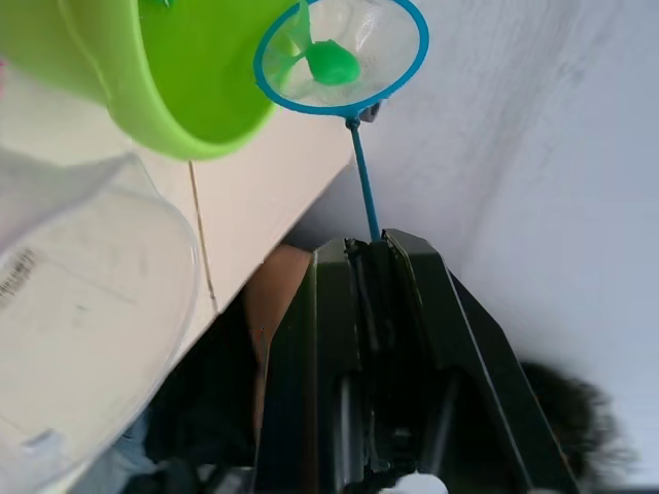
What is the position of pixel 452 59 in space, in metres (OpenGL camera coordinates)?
(0.164, 0.248, -0.538)

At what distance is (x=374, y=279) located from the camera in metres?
0.075

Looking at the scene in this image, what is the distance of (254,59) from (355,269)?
0.124 m

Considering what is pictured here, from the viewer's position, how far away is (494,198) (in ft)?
2.102

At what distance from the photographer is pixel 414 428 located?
0.209 feet

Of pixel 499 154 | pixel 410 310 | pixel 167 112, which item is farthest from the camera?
pixel 499 154

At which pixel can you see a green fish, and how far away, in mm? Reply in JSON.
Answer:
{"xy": [332, 63], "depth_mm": 172}

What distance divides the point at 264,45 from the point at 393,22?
5.5cm

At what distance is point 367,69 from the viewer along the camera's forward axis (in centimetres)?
17.1

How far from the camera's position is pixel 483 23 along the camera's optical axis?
0.502 meters

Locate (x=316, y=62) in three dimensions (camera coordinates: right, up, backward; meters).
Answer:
(-0.006, 0.077, -0.170)

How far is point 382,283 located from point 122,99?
0.111m

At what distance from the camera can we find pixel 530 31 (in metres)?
0.488

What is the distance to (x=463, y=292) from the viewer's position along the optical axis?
7.1 cm

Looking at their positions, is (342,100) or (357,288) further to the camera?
(342,100)

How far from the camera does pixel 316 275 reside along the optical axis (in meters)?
0.071

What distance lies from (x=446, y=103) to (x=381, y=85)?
0.453 metres

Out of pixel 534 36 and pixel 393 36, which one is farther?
pixel 534 36
